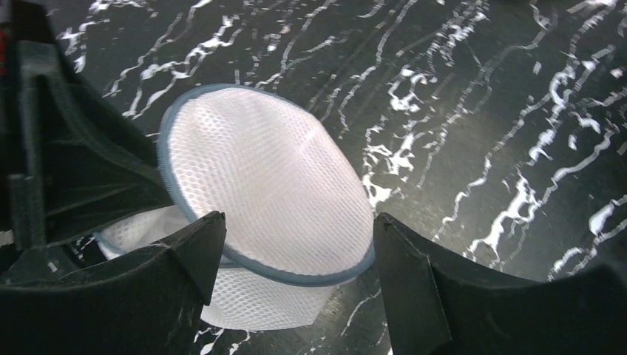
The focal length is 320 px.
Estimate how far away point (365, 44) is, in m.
0.297
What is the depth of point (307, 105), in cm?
29.8
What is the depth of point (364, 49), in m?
0.297
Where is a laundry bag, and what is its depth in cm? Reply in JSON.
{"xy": [253, 163], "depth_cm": 20.6}
